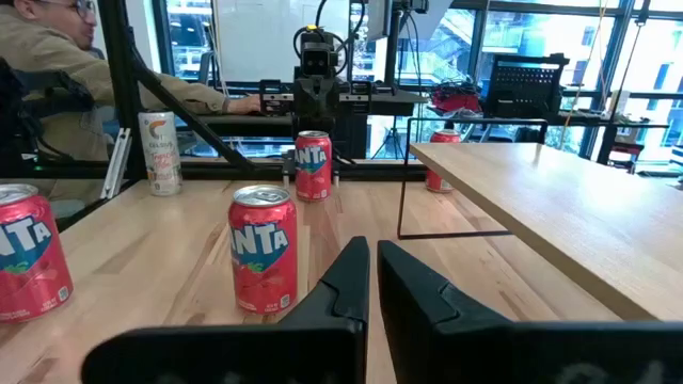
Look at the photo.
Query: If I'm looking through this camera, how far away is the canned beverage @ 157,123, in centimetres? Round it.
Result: 59
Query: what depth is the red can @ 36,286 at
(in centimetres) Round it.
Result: 32
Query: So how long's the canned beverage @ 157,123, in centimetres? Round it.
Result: 15
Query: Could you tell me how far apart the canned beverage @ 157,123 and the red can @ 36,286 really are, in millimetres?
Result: 342
